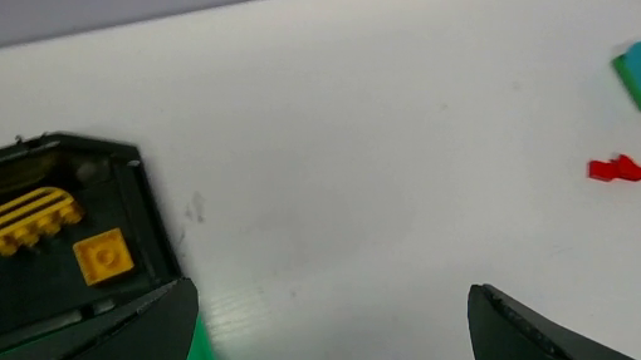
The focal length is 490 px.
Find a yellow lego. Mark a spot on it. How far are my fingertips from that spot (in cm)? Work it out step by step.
Where the fingertips would meet: at (330, 292), depth ≈ 14.9 cm
Yellow lego: at (102, 255), depth ≈ 34.9 cm
Forward = object depth - fingertip depth = 34.9 - 14.9 = 20.0 cm
Right of the fingertips ≈ -17.1 cm
Down from the fingertips ≈ -0.2 cm
Distance = √(forward² + right² + down²) = √(20.0² + (-17.1)² + (-0.2)²) = 26.3 cm
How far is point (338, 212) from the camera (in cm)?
41.7
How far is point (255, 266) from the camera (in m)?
0.392
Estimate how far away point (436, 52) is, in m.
0.476
